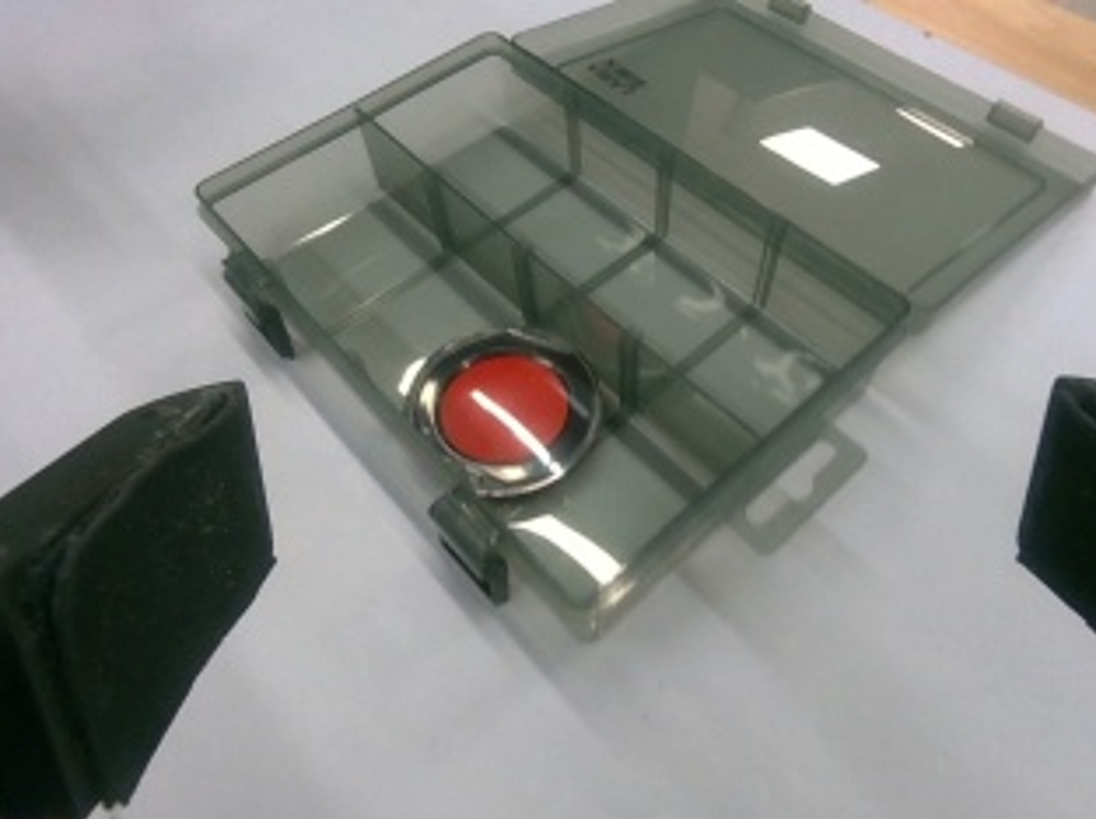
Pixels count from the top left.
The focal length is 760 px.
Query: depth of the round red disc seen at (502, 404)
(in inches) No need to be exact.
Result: Close to 9 in.
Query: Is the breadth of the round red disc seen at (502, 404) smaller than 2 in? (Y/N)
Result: Y
